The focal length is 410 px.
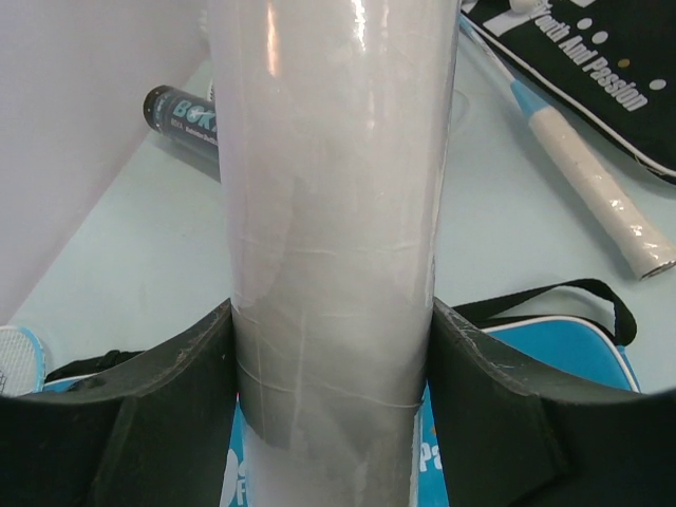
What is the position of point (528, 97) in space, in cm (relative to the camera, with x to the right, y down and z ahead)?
(16.6, -14.2, 36.5)

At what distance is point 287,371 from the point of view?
0.352ft

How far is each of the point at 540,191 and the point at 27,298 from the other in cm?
68.4

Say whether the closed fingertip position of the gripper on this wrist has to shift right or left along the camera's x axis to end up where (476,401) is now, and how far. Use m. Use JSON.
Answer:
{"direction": "right", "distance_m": 0.031}

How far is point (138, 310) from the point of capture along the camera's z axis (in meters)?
0.495

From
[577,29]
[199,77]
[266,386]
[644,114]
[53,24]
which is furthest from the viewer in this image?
[199,77]

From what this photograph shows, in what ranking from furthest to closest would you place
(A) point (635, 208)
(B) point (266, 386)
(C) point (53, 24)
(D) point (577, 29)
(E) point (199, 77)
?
1. (E) point (199, 77)
2. (C) point (53, 24)
3. (D) point (577, 29)
4. (A) point (635, 208)
5. (B) point (266, 386)

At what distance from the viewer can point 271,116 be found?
89mm

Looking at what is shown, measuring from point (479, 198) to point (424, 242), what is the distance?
29.5cm

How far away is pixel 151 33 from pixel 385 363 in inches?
26.20

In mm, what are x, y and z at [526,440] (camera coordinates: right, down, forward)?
(30, 30, 66)

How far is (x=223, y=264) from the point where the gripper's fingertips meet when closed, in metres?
0.347

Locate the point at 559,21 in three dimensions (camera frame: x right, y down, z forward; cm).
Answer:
(21.4, -23.1, 40.1)

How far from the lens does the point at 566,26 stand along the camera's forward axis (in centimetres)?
39.5

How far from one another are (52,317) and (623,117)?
2.267 ft

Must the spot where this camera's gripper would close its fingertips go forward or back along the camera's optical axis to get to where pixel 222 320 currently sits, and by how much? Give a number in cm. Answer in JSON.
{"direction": "back", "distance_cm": 3.2}

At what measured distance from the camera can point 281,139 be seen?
90 mm

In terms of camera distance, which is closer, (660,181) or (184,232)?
(660,181)

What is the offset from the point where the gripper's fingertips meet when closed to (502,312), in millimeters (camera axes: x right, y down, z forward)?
(129, 26, 176)

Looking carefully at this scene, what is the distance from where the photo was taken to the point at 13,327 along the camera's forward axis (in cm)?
54.0

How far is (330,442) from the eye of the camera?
11.2 centimetres

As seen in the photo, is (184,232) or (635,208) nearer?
(635,208)

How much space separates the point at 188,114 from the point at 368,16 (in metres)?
0.477

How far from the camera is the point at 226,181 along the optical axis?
102 millimetres

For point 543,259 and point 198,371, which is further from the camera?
point 543,259

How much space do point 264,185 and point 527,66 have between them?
394mm

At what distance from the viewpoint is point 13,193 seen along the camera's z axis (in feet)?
1.796
